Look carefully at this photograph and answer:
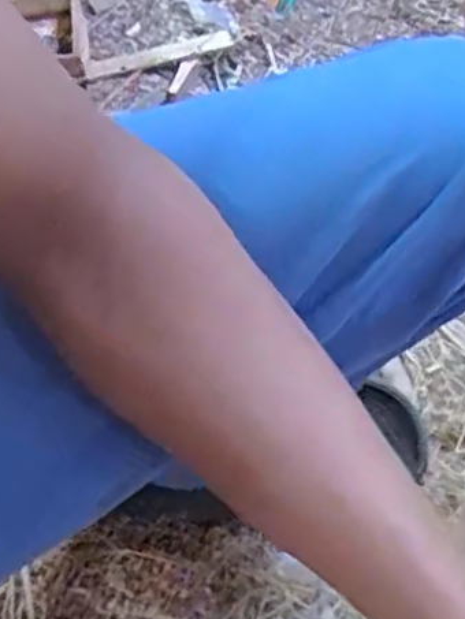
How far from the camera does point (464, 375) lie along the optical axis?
79.5 cm

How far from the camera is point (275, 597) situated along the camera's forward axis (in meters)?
0.688

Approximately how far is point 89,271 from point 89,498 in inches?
5.19

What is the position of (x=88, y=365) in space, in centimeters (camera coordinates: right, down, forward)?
(-5.6, 2.2, 33.8)

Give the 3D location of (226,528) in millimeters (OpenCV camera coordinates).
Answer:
(-4, 183, 709)

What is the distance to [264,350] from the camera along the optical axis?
0.327 metres

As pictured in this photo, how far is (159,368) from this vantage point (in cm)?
32.7

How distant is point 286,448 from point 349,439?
0.080 ft

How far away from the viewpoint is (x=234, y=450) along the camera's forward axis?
1.066ft

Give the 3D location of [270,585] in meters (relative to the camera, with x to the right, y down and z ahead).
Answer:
(0.032, 0.225, 0.689)

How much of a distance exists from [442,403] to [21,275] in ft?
1.754

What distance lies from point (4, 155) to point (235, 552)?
47.7 cm

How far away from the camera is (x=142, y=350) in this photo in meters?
0.327

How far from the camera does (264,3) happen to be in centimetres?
101.9

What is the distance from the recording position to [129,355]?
329mm

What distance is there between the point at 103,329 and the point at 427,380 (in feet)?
1.710

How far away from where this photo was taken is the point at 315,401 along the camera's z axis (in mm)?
324

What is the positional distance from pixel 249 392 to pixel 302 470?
36mm
